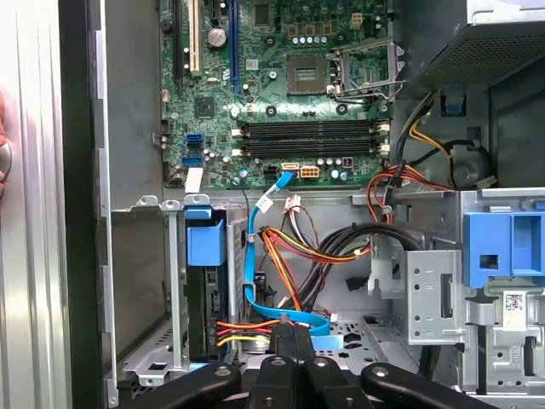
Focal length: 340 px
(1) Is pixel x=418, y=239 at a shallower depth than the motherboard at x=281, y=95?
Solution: Yes
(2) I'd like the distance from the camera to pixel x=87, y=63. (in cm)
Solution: 21.2 cm
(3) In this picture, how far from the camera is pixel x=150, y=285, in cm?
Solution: 33.7 cm
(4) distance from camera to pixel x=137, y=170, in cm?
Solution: 32.0 cm
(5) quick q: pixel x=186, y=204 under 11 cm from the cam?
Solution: No
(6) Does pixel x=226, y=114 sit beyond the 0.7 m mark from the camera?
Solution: No
